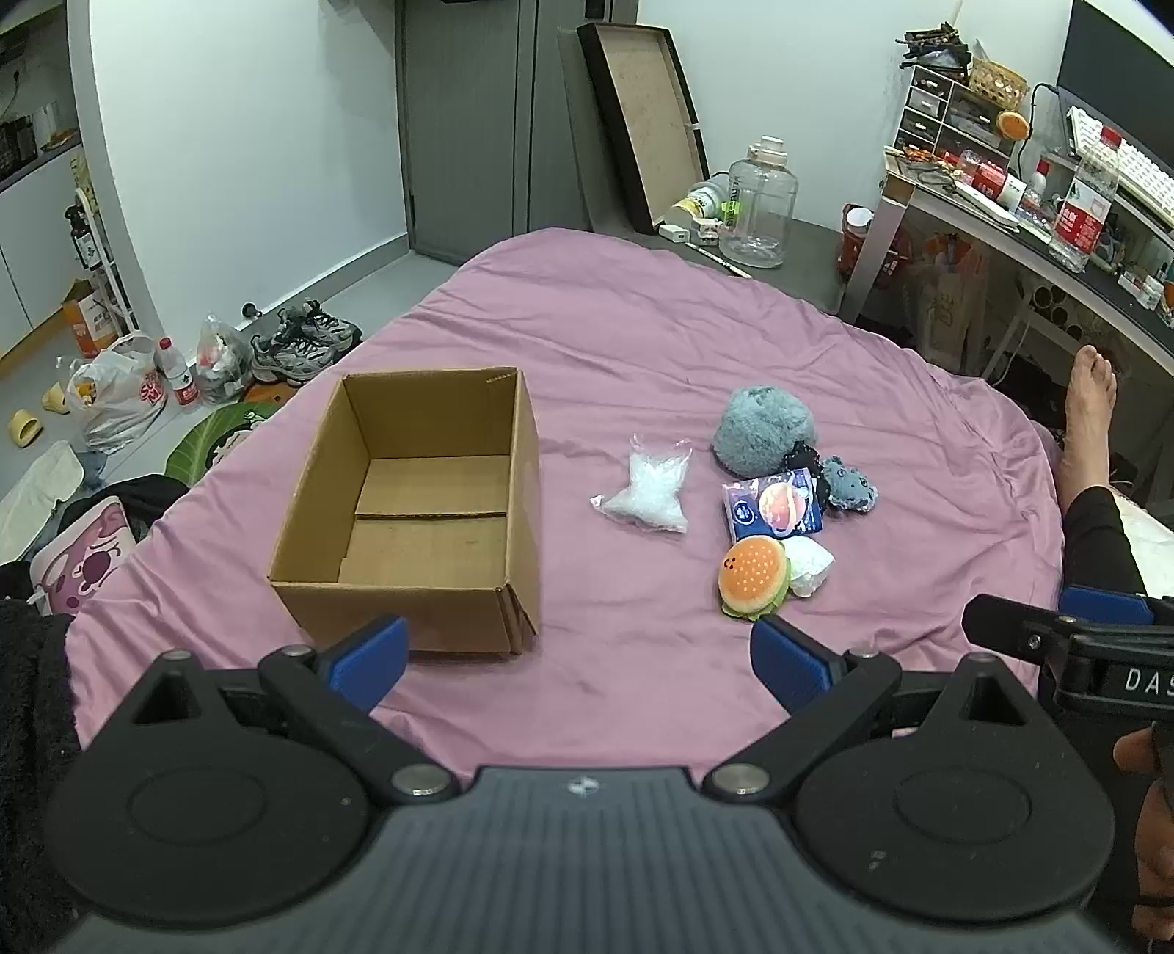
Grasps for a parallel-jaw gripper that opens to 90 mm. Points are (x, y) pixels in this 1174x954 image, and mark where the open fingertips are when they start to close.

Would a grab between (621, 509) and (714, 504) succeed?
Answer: No

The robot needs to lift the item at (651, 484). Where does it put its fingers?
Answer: [[610, 482], [696, 497]]

